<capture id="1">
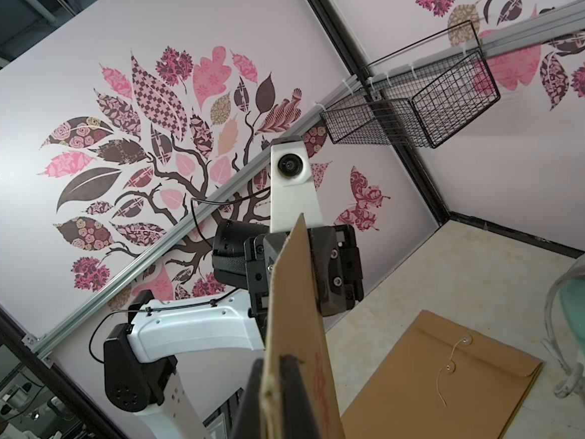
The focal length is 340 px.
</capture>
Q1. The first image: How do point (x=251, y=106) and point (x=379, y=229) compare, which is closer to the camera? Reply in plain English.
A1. point (x=251, y=106)

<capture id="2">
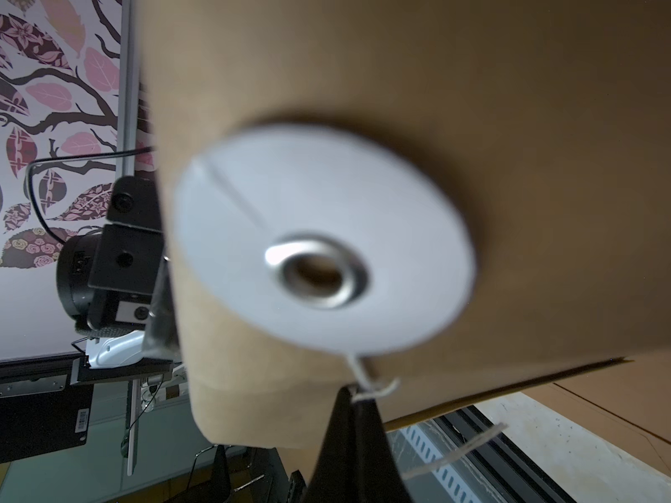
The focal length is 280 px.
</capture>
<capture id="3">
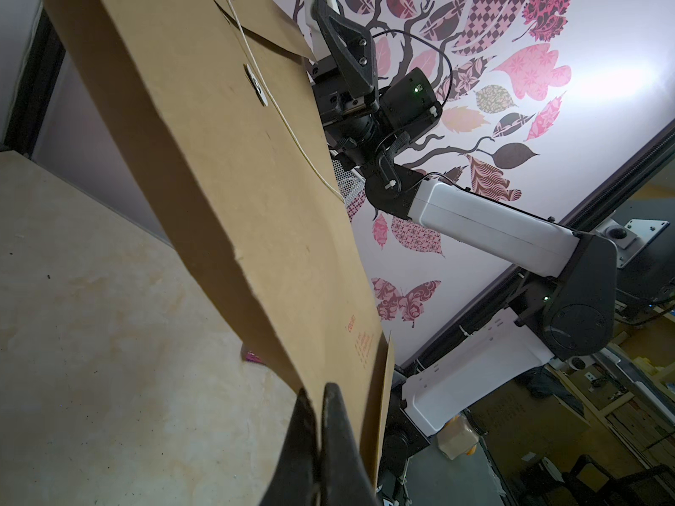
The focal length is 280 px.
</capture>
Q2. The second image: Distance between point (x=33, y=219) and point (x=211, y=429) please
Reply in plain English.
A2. It comes to 719mm.

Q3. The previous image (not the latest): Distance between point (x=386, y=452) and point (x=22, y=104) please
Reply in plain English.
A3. I get 774mm.

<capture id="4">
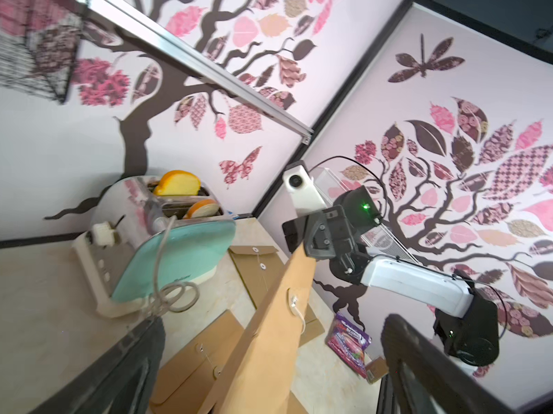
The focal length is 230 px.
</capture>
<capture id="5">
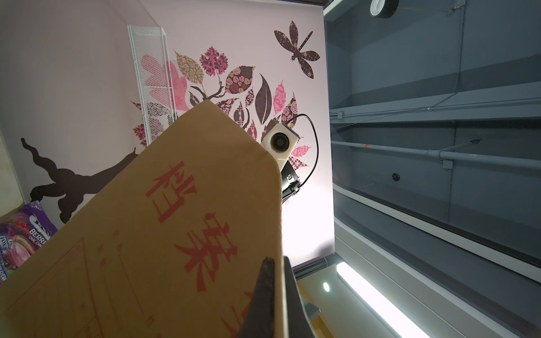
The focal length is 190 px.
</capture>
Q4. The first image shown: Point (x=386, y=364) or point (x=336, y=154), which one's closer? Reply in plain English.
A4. Point (x=386, y=364) is nearer the lens.

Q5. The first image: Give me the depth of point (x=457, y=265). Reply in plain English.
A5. 832mm from the camera.

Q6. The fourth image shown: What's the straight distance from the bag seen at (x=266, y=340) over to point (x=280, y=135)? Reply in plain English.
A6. Roughly 742mm in a straight line.

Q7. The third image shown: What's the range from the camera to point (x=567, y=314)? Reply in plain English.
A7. Approximately 327mm.

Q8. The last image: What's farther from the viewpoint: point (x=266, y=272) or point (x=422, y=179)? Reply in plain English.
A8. Point (x=422, y=179) sits farther back.

